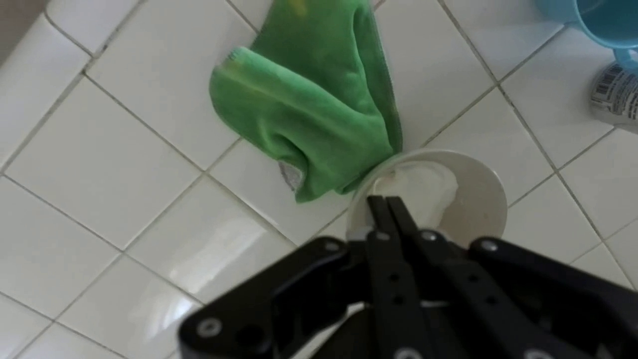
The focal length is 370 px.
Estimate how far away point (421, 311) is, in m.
0.084
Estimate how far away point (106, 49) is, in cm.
25.9
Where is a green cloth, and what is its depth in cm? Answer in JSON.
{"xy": [302, 95], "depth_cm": 25.2}
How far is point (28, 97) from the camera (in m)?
0.268
